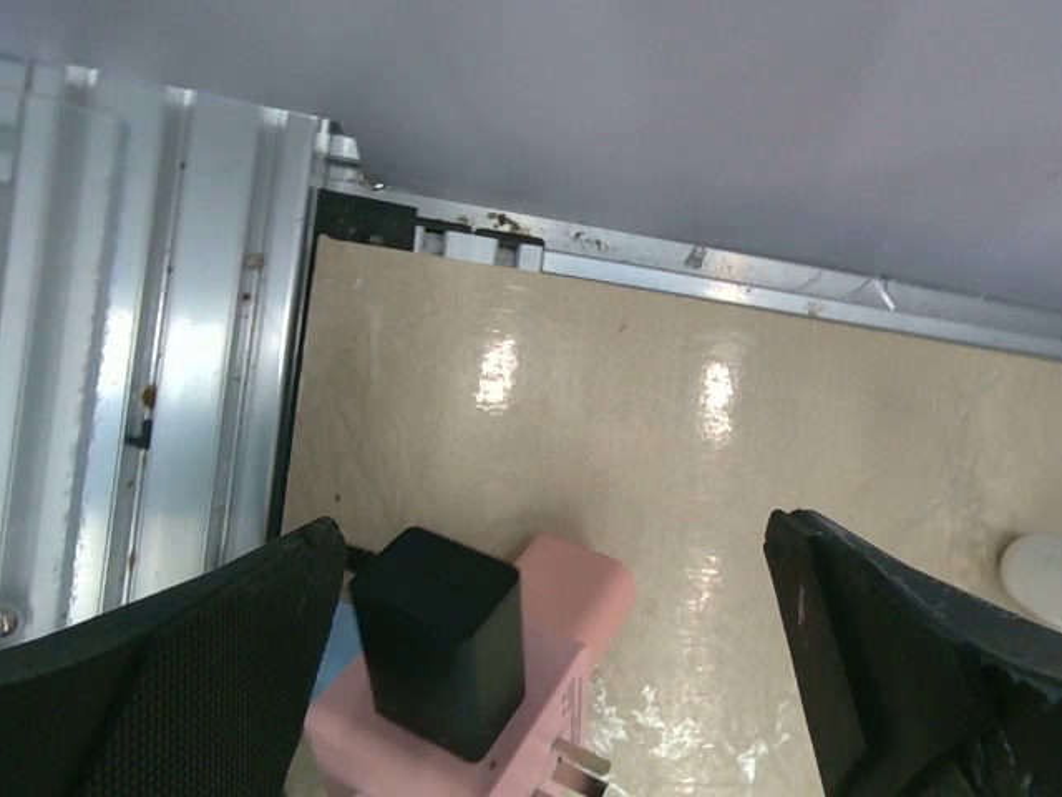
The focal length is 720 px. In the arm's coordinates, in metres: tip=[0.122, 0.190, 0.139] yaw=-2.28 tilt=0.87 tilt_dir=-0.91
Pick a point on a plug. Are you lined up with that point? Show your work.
Plug: at (440, 640)
Going straight down, the gripper lands at: (503, 469)
Error right in the image: about -0.025 m
Error up in the image: about -0.028 m
Image right, in the arm's axes = (cos(yaw), sin(yaw)) = (cos(-2.28), sin(-2.28)) = (-0.651, -0.759)
Image up, in the arm's axes = (-sin(yaw), cos(yaw)) = (0.759, -0.651)
Move = error right * image right + error up * image up = -0.025 * (-0.651, -0.759) + (-0.028) * (0.759, -0.651) = (-0.005, 0.037) m
New position = tip + move = (0.122, 0.190) + (-0.005, 0.037) = (0.117, 0.227) m
Length of the move = sqrt((-0.005)^2 + 0.037^2) = 0.037 m
Lined up (within 0.02 m)? 0.037 >= 0.02, so no
